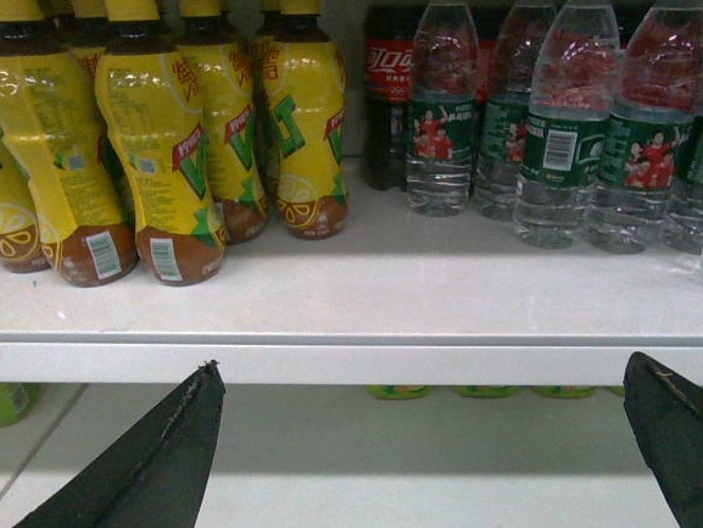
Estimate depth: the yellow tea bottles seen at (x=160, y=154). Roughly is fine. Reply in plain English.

Depth: 34 cm.

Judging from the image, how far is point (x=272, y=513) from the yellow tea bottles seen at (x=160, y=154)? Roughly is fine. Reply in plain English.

About 36 cm, straight-line.

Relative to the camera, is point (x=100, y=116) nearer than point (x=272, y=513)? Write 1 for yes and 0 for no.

1

